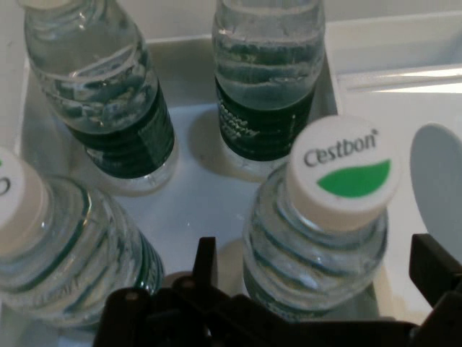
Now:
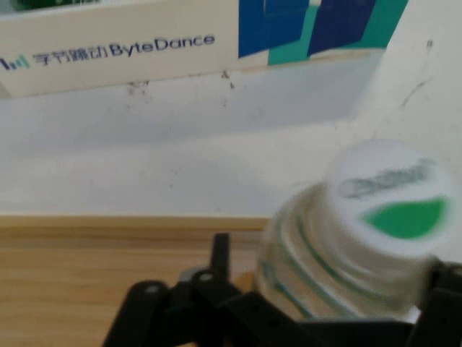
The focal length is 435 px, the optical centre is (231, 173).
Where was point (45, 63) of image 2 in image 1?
out of view
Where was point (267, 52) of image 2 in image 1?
out of view
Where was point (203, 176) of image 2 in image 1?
out of view
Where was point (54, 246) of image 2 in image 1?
out of view
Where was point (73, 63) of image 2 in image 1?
out of view
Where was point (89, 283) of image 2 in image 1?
out of view
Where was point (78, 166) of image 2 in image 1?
out of view
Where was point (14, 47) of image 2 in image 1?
out of view
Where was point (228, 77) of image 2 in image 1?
out of view
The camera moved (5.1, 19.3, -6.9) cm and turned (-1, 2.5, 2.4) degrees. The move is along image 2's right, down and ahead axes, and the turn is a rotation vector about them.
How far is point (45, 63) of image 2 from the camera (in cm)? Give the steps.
Same point in image 1: out of view, so can't triangulate
Depth ≈ 31.8 cm
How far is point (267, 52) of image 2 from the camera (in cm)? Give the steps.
Same point in image 1: out of view, so can't triangulate
Depth ≈ 33.9 cm
